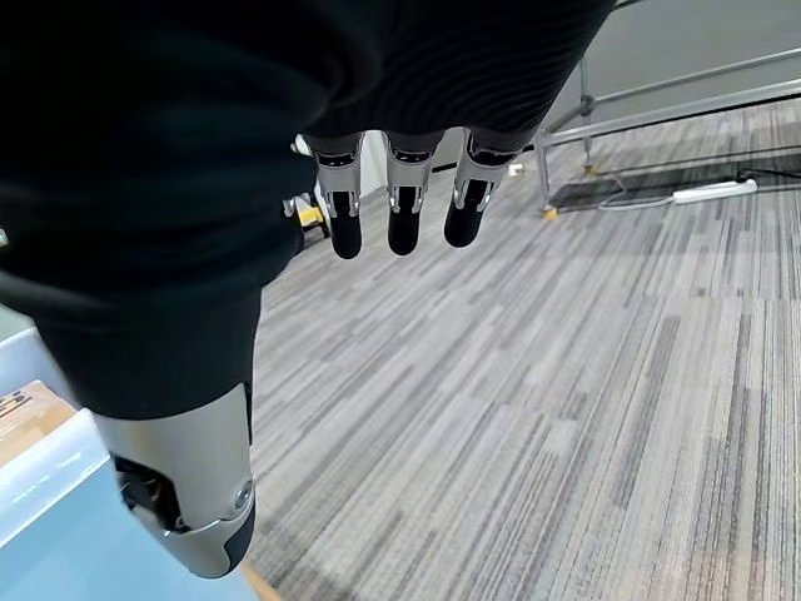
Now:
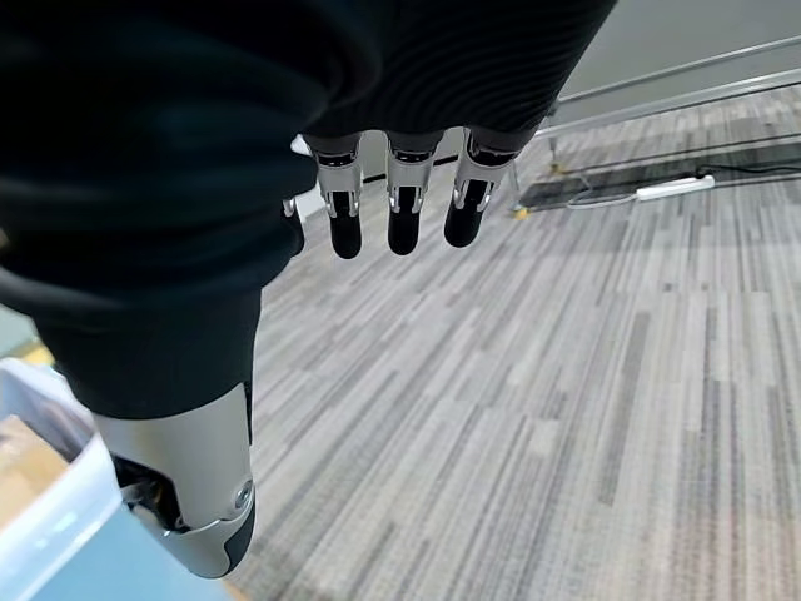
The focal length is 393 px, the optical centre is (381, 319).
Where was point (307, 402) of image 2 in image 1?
[323, 391]
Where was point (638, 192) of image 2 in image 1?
[675, 195]
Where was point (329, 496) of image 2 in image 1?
[340, 482]
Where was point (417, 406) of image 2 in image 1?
[432, 400]
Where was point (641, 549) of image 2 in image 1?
[655, 554]
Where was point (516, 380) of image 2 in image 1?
[534, 379]
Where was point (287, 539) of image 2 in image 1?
[295, 520]
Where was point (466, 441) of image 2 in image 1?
[479, 436]
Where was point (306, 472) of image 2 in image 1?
[318, 458]
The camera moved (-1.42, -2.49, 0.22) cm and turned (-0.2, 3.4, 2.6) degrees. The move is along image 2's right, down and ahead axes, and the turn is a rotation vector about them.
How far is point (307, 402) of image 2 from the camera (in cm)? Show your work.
Same point in image 1: (323, 391)
Lens distortion: small
Corrected for the turn = (323, 391) rotated by (0.2, -3.4, -2.6) degrees = (302, 393)
Parallax in y = 393 - 402 = -9 px, too small to triangulate
Depth ≈ 123.9 cm
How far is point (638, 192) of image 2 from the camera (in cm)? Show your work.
Same point in image 1: (675, 195)
Lens distortion: small
Corrected for the turn = (675, 195) rotated by (0.2, -3.4, -2.6) degrees = (635, 186)
Parallax in y = 186 - 192 = -6 px, too small to triangulate
Depth ≈ 160.8 cm
